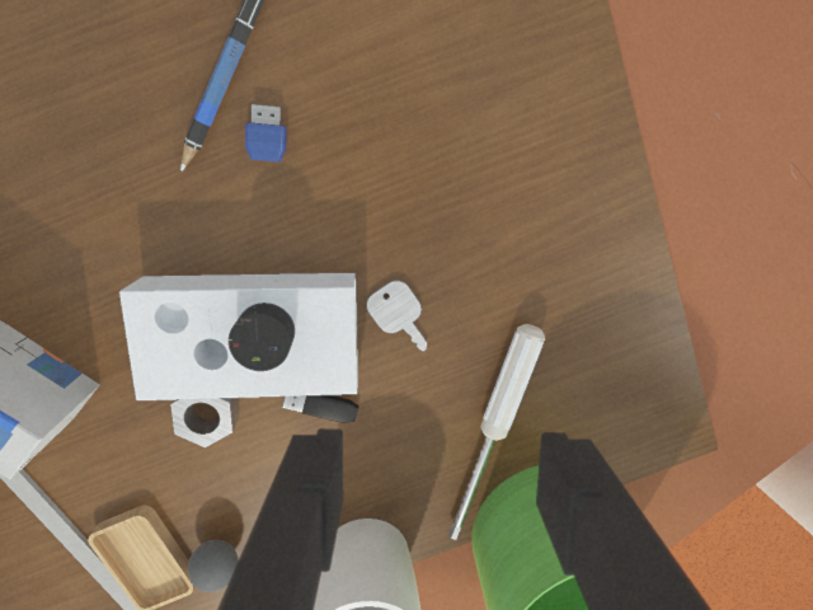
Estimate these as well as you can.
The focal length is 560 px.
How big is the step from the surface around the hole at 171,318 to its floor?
0.8cm.
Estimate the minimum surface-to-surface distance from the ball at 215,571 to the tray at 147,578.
0.8cm.
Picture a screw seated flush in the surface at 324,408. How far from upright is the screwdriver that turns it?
0°.
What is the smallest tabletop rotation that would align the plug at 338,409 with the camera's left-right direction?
16°.
